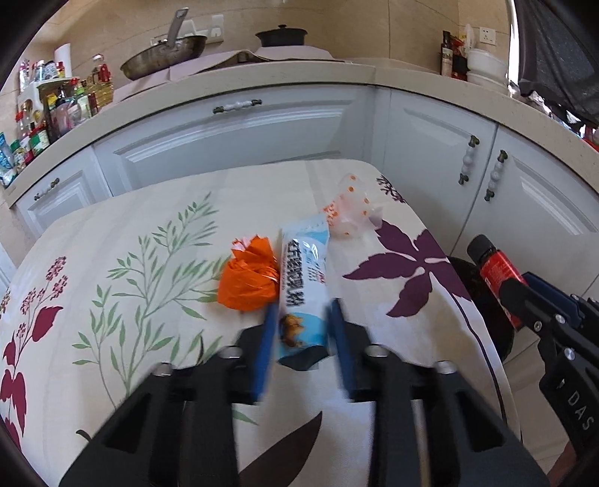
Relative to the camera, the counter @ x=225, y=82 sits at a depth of 15.5 inches.
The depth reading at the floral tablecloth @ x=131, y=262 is 7.6 inches.
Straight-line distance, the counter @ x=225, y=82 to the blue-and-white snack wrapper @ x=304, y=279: 19.9 inches.
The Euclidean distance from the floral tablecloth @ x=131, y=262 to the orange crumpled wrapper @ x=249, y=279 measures 6.3 inches.
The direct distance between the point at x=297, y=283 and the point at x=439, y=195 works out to 21.0 inches.
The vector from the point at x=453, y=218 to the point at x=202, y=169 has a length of 25.6 inches.
